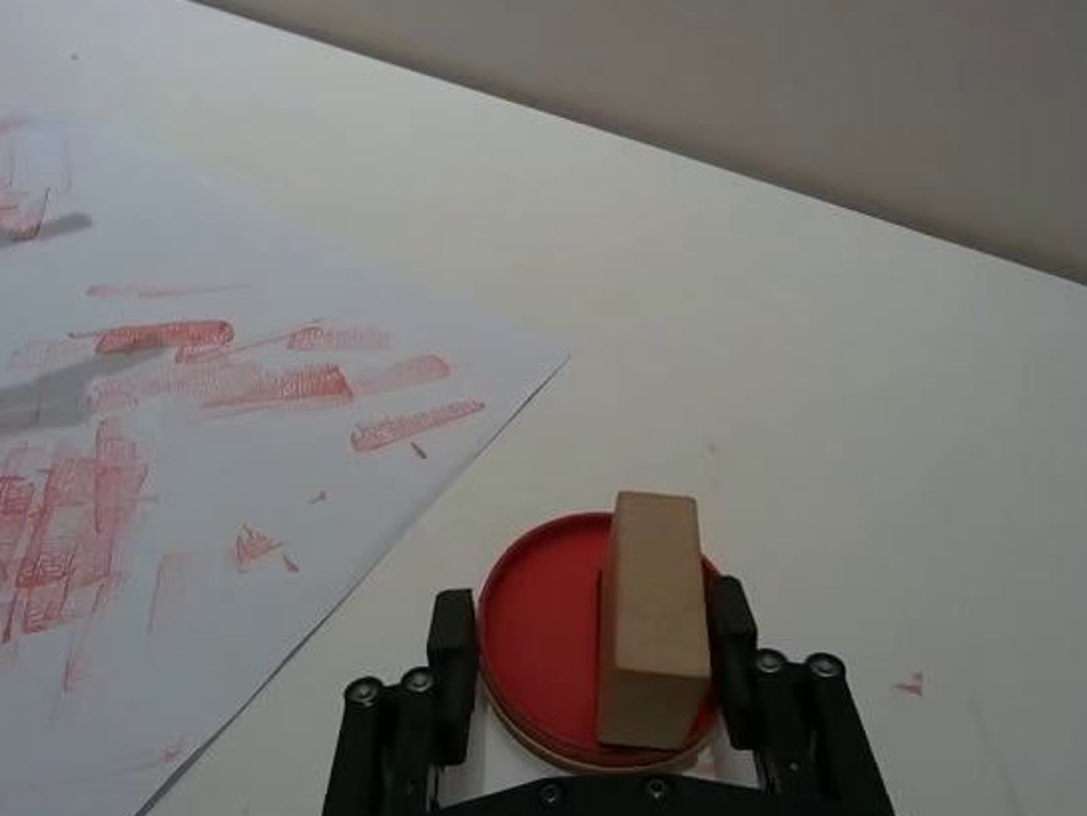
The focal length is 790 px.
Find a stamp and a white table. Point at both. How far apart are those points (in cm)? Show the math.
Stamp: pixel (651, 613), depth ≈ 15.8 cm
White table: pixel (890, 374), depth ≈ 28.1 cm
Gap in the image plane ≈ 11.2 cm
Depth gap = 28.1 - 15.8 = 12.3 cm
Distance = sqrt(gap in the image plane^2 + depth gap^2) = sqrt(11.2^2 + 12.3^2) = 16.6 cm
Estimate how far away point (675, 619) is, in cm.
15.8
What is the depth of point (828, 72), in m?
0.340
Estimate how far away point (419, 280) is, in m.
0.291
